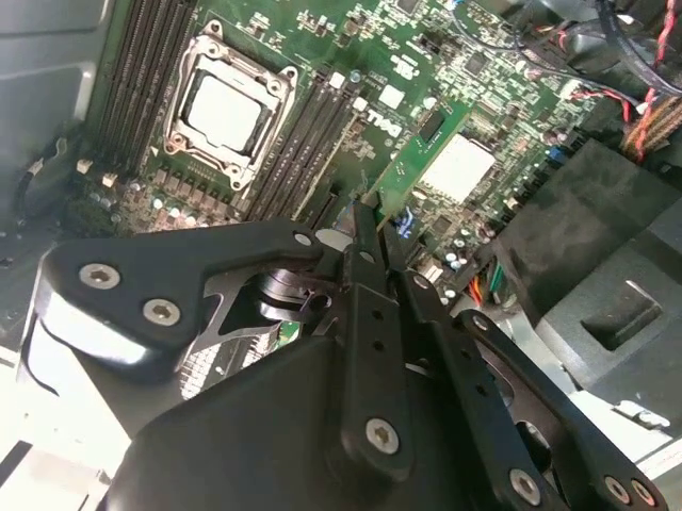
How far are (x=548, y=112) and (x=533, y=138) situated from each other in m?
0.02

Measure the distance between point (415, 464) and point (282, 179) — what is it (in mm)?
277

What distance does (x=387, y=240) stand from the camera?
0.15 meters

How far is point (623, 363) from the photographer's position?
7.93 inches

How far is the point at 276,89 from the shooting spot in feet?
0.94

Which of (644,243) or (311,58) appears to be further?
(311,58)

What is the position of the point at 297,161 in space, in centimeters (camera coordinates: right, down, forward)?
(-3.1, -6.8, 31.5)

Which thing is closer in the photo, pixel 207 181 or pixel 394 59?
pixel 394 59

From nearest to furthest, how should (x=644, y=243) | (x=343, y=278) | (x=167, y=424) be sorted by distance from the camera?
1. (x=167, y=424)
2. (x=343, y=278)
3. (x=644, y=243)

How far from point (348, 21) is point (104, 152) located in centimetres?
20.7

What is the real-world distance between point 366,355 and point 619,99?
0.841 ft

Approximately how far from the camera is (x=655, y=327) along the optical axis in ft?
0.63

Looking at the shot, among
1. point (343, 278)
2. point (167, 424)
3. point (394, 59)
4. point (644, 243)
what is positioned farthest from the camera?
point (394, 59)

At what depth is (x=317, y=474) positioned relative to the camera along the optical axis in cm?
6.3

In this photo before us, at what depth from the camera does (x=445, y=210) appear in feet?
1.08

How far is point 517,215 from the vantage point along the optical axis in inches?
11.69

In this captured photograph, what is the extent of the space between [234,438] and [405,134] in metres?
0.27

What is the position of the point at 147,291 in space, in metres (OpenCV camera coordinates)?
(-0.035, 0.007, 0.077)

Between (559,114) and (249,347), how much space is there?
0.935 feet

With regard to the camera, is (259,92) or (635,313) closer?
(635,313)

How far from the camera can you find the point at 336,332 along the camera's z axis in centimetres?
9.4

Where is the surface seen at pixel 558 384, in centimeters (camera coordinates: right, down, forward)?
(12.1, 7.3, 23.1)

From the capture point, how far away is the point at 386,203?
0.539 feet
